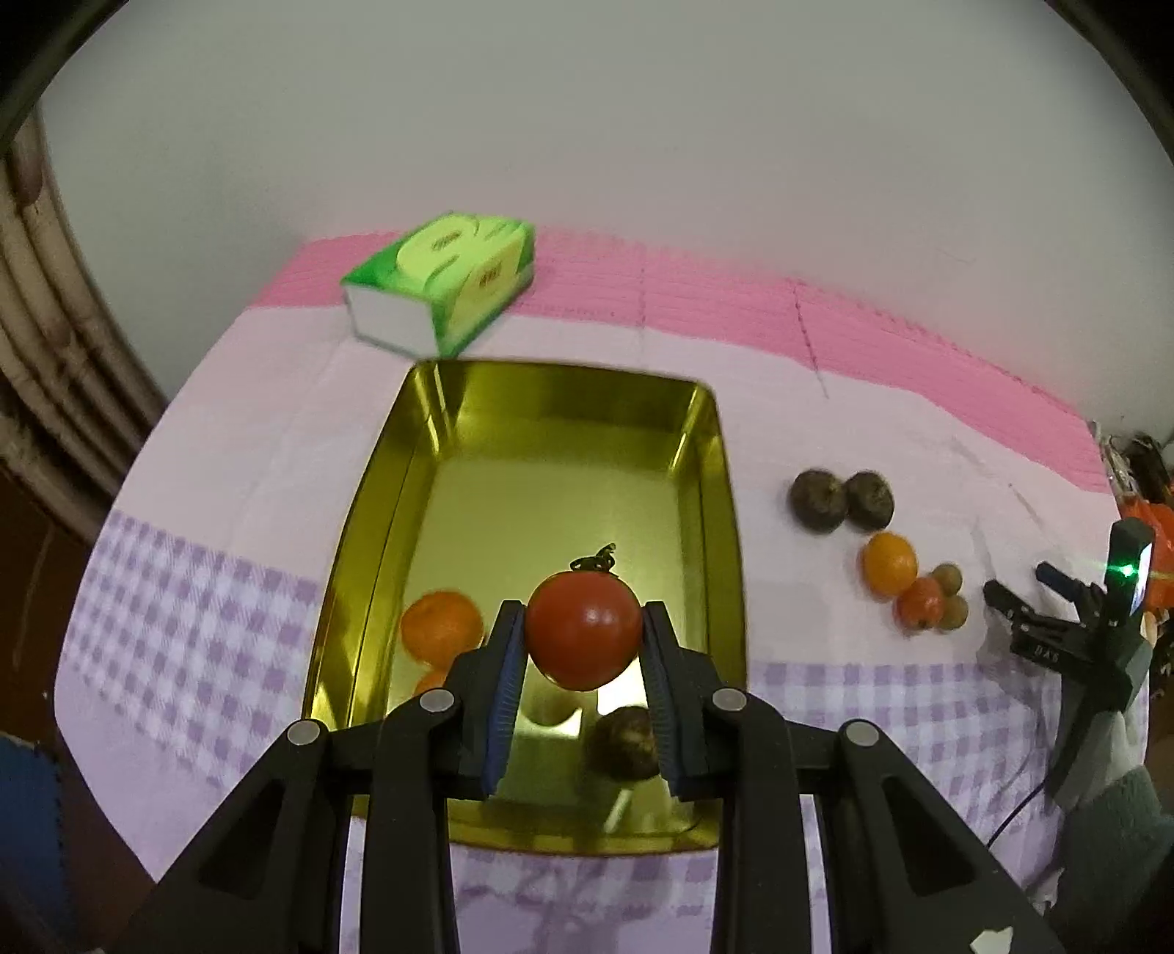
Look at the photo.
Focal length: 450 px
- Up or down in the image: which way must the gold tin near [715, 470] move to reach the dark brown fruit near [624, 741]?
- down
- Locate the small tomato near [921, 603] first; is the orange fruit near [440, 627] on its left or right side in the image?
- left
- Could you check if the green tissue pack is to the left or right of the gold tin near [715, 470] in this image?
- left
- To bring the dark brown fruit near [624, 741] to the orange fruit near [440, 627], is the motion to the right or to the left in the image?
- left
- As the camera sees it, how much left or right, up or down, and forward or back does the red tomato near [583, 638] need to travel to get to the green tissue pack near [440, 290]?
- 3.7 in left, then 6.7 in up, then 6.4 in forward
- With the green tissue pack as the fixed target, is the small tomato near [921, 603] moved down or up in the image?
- up
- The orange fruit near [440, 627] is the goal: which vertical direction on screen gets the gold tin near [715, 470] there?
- down
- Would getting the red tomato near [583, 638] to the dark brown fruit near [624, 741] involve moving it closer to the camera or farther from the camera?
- farther
